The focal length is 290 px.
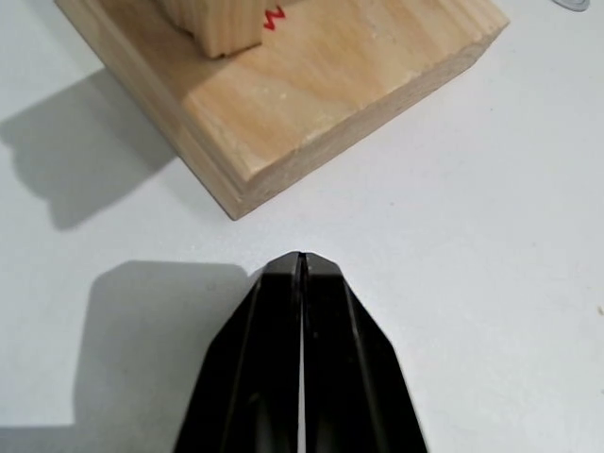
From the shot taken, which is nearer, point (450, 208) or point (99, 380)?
point (99, 380)

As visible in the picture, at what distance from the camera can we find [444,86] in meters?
0.153

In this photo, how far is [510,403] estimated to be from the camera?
111 mm

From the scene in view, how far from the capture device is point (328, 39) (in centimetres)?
10.7

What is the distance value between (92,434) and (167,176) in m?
0.085

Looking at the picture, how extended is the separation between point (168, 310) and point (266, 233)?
0.043 metres

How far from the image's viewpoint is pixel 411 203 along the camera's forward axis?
12.8 cm

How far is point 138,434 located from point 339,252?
0.088m

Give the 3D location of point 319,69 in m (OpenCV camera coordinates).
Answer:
(0.006, -0.062, 0.101)

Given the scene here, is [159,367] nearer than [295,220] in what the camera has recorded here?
Yes

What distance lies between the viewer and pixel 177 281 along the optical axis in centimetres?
10.0

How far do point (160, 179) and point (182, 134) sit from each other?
2.1 centimetres

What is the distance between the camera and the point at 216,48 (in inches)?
3.38

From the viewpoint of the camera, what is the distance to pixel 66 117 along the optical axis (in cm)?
10.6

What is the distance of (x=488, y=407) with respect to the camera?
0.109 metres

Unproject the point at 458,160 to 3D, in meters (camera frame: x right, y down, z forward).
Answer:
(0.077, -0.041, 0.140)

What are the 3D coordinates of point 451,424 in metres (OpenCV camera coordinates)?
(0.055, 0.066, 0.105)

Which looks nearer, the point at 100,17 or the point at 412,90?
the point at 100,17

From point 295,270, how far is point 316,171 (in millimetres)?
55

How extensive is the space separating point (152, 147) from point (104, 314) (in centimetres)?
6.3

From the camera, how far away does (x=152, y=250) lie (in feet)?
0.330
